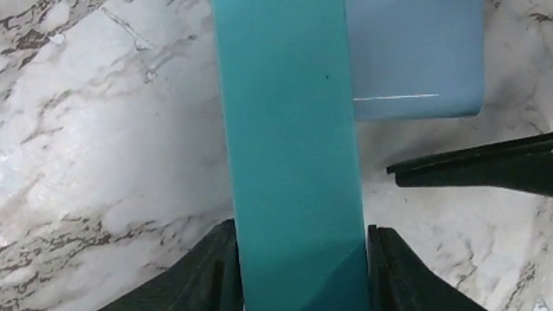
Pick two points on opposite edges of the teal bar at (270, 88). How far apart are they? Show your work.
Physical span ≈ 3.0 cm
Edges: (222, 93), (349, 82)
Span in pixels = √((349 - 222)² + (93 - 82)²) = 127 px
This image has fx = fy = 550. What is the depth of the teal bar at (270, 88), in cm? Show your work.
Distance = focal length × physical span / span in pixels = 550 × 3.0 / 127 = 13.0 cm
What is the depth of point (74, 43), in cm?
15.8
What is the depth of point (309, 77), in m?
0.127
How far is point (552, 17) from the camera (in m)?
0.210
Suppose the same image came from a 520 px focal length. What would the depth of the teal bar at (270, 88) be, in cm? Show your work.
Distance = focal length × physical span / span in pixels = 520 × 3.0 / 127 = 12.3 cm
